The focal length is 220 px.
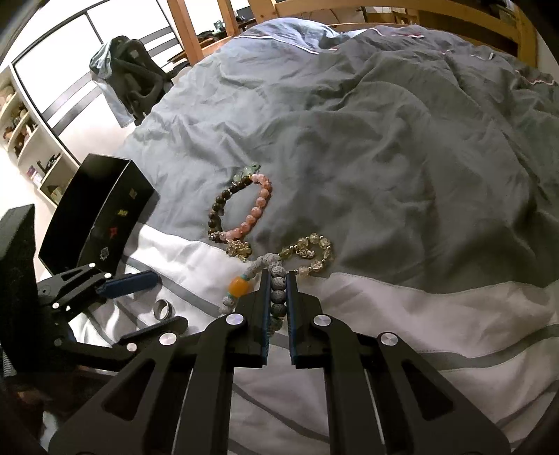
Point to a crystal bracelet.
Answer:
(310, 252)

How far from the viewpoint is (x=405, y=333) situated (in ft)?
0.278

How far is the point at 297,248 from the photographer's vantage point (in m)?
0.152

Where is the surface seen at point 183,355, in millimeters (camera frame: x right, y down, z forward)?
(-35, 47, 63)

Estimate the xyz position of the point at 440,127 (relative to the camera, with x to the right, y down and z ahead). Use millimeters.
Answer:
(131, -81, 127)

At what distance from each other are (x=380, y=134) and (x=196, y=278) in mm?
198

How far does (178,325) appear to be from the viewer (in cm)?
13.3

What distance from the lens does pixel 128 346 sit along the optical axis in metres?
0.096

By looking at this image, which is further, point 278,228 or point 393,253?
point 278,228

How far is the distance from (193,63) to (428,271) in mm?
805

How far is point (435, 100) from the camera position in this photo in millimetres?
146

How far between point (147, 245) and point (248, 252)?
122mm

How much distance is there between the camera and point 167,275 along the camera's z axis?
175 mm

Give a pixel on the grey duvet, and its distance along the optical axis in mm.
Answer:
[384, 139], 153 mm

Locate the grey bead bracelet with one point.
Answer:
[277, 276]

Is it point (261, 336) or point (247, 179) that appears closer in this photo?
point (261, 336)

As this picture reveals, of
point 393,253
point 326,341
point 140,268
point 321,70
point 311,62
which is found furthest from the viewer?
point 311,62

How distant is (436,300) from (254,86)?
0.350m

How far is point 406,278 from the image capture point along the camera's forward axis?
108 mm

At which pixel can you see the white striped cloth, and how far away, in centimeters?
[401,315], 9.3 centimeters

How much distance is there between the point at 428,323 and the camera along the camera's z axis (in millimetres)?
87
